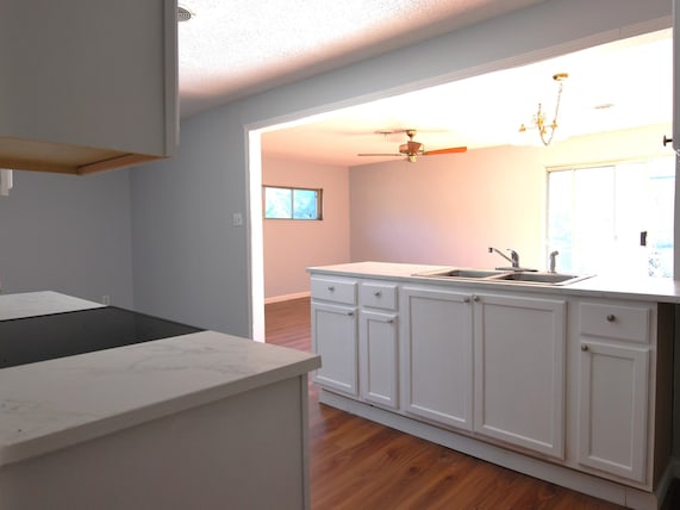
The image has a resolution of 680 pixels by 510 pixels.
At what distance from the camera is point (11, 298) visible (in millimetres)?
2081

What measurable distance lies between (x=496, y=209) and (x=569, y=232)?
1064 millimetres

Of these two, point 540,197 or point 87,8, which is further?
point 540,197

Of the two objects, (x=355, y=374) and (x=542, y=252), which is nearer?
(x=355, y=374)

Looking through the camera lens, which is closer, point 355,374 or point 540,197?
point 355,374

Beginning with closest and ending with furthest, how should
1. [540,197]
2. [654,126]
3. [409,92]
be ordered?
[409,92] → [654,126] → [540,197]

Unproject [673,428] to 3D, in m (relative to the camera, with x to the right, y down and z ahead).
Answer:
(1.50, 0.78, 2.00)

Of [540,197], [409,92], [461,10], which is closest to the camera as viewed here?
[461,10]

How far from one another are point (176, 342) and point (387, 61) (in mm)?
2356

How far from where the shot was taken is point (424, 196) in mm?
7549

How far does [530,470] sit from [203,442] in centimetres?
177

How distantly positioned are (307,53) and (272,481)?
2.60 m

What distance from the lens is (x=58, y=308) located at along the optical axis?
1.78m

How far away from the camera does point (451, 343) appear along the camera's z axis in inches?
88.3

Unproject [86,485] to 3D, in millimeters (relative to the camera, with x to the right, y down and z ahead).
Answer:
(-377, 343, 688)

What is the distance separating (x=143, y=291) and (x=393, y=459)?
3770 mm

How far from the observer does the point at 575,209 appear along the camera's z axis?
6.11 m

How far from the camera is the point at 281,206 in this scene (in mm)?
7522

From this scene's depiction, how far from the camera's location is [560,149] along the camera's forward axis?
19.9 feet

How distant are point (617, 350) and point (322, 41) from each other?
7.31ft

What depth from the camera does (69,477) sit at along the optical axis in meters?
0.67

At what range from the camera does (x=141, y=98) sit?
0.67 m

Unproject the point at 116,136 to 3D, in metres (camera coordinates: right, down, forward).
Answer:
(-0.31, -0.17, 0.65)
